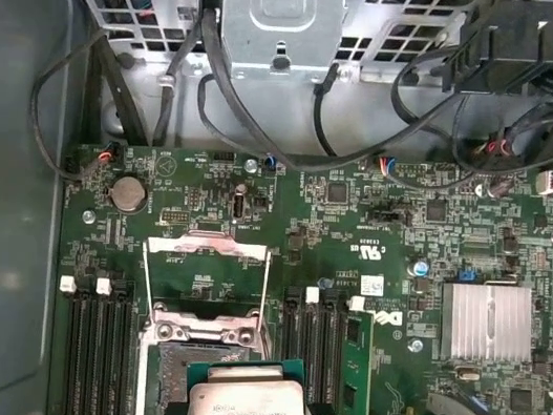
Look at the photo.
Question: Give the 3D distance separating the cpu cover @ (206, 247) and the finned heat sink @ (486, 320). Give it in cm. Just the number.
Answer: 16.1

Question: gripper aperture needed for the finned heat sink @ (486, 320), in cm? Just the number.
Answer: 4.7

